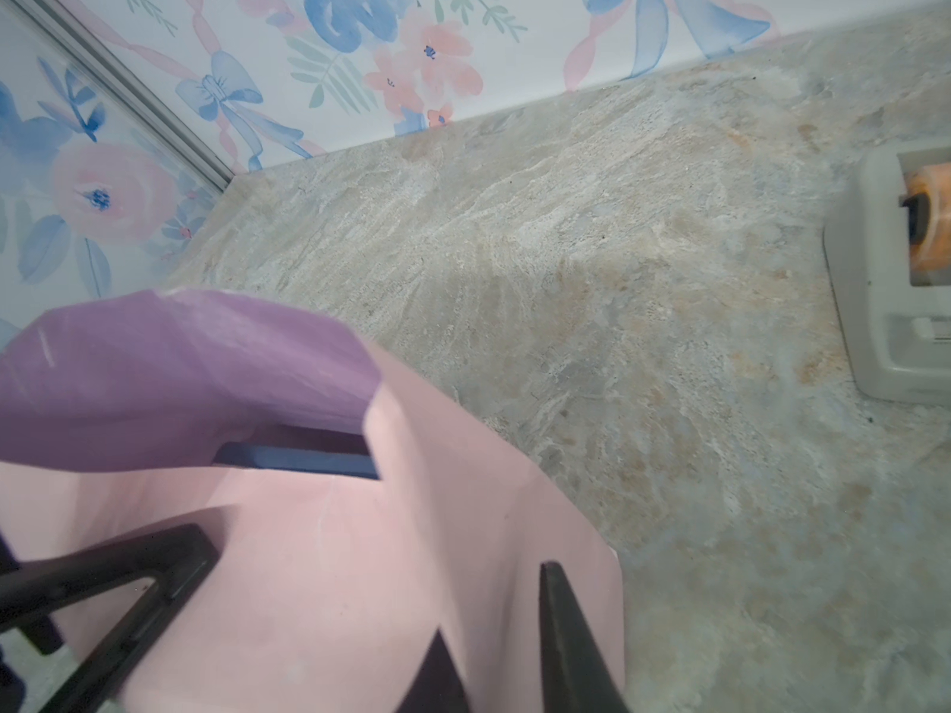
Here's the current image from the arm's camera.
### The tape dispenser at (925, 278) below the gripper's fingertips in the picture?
No

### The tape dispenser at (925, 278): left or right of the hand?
Right

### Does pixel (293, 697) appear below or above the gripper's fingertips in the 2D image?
Below

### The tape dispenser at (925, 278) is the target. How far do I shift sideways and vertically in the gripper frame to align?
Right: 19.3 cm / up: 3.4 cm

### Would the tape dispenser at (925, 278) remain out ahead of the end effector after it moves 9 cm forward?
Yes

